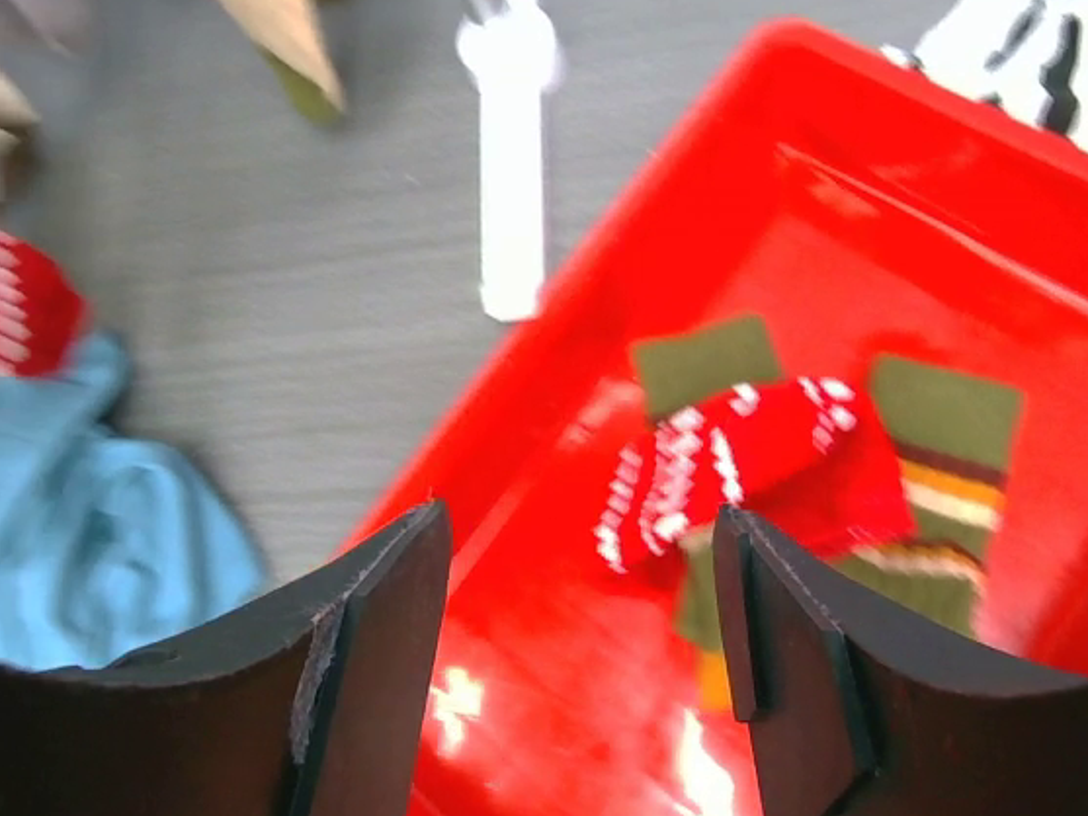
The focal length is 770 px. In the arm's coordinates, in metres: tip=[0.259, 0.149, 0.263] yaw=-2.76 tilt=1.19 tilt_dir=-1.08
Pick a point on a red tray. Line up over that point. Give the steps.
Red tray: at (835, 196)
Spot straight below the gripper: (707, 615)
Gap right in the image: about 0.076 m
Gap up in the image: about 0.228 m
Image right, in the arm's axes = (cos(yaw), sin(yaw)) = (cos(-2.76), sin(-2.76)) = (-0.928, -0.372)
Image up, in the arm's axes = (-sin(yaw), cos(yaw)) = (0.372, -0.928)
Move = gap right * image right + gap up * image up = 0.076 * (-0.928, -0.372) + 0.228 * (0.372, -0.928) = (0.014, -0.240) m
Goal = tip + move = (0.259, 0.149) + (0.014, -0.240) = (0.273, -0.091) m
Distance to move = sqrt(0.014^2 + (-0.240)^2) = 0.240 m
Lined up before moving (within 0.02 m)? 0.240 >= 0.02, so no
